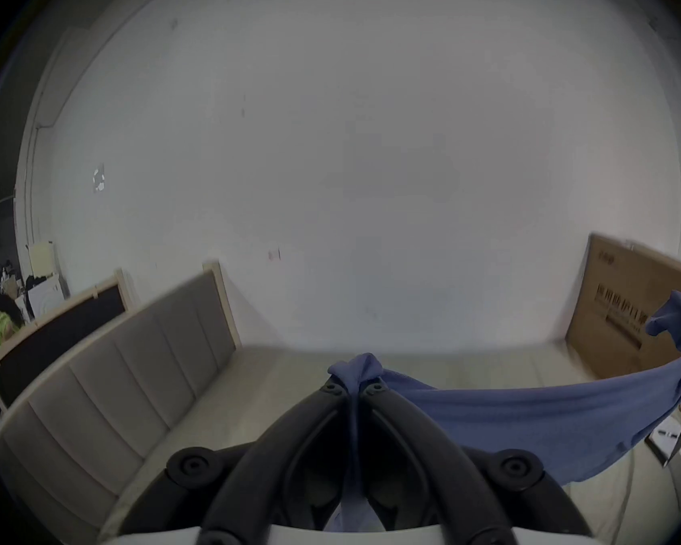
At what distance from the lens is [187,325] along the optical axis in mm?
628

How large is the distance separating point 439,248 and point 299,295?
1.632ft

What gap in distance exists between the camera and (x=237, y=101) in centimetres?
61.5

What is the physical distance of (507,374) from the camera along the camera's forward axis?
579 mm

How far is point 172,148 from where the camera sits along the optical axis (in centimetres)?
70.5

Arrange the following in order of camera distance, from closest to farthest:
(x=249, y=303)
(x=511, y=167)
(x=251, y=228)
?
1. (x=511, y=167)
2. (x=251, y=228)
3. (x=249, y=303)

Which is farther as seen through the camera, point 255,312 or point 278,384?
point 255,312

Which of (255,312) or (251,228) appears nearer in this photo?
(251,228)

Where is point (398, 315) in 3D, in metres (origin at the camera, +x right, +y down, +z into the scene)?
(0.198, 0.149, 0.762)

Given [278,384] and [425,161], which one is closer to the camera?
[425,161]

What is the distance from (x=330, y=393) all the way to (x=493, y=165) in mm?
764

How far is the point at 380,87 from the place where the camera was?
0.54 metres

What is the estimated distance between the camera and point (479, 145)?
53.9 centimetres

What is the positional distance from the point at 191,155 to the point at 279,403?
0.94m

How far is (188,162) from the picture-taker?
0.71m

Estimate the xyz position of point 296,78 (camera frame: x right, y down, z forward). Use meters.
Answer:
(-0.155, -0.633, 0.566)

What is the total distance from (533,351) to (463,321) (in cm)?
35.3

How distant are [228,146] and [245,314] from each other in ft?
2.12

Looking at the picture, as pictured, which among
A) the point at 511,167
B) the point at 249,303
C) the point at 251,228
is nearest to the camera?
the point at 511,167

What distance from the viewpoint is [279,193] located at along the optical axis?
2.301 ft

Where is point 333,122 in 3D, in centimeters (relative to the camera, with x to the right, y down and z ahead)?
(-2.9, -45.7, 60.2)

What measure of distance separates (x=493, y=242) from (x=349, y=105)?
2.046ft

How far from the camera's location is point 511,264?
63.2 cm
